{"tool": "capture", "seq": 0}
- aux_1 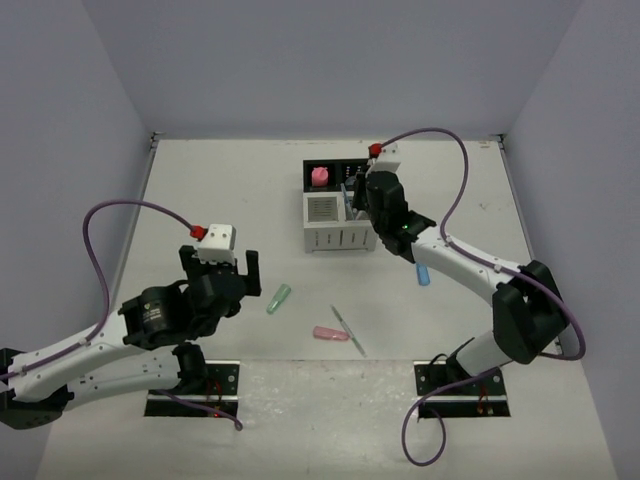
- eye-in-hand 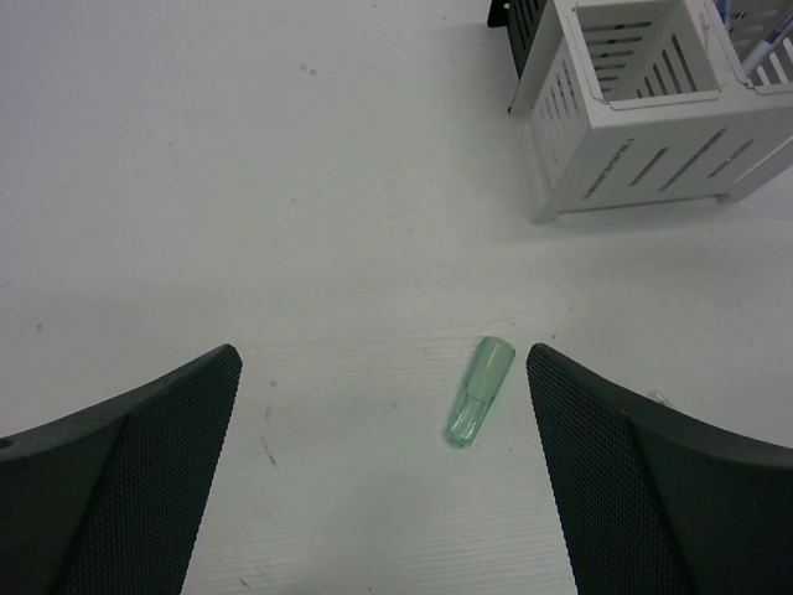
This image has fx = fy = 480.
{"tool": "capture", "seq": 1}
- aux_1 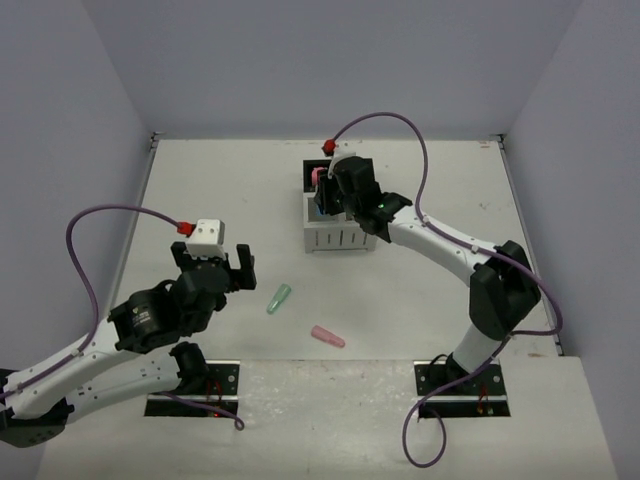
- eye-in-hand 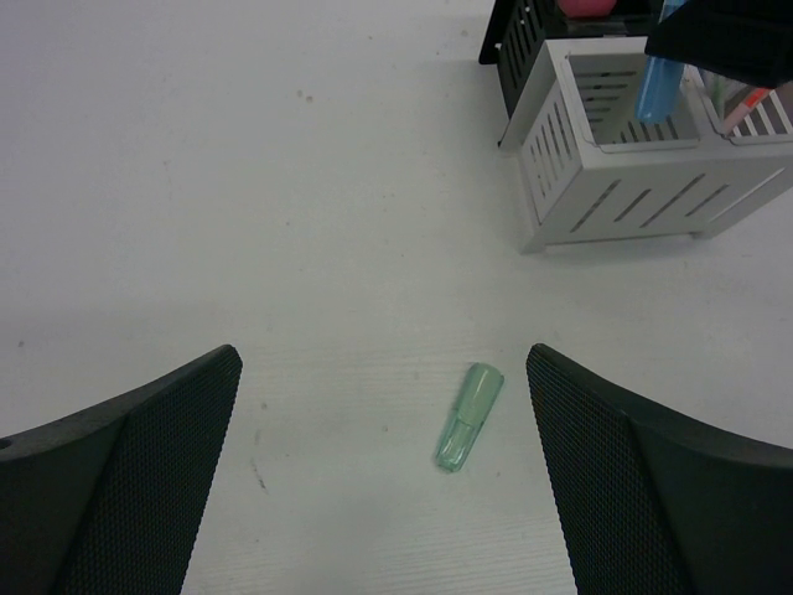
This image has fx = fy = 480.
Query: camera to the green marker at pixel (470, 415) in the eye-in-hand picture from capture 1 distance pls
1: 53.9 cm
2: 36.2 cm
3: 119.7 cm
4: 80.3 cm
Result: 2
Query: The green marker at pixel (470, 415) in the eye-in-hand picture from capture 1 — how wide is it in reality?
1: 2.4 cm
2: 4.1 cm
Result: 1
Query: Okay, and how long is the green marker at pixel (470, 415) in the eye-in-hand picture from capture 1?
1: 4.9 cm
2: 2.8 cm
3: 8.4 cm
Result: 3
